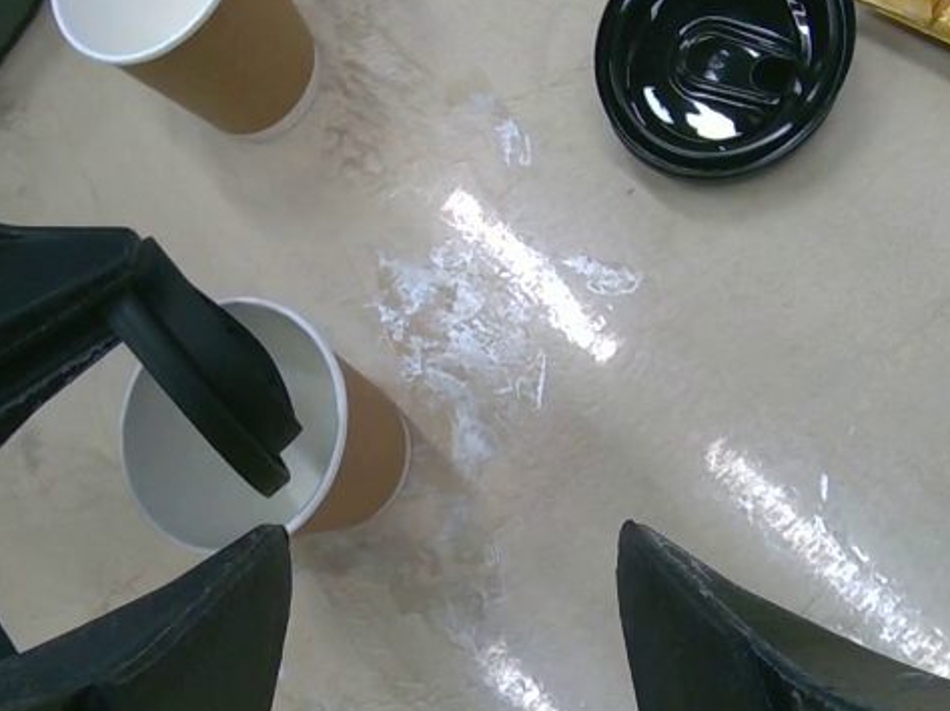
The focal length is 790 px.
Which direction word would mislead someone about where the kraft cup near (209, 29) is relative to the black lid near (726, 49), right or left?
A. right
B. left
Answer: A. right
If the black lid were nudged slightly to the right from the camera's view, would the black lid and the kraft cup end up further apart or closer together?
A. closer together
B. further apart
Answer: B. further apart
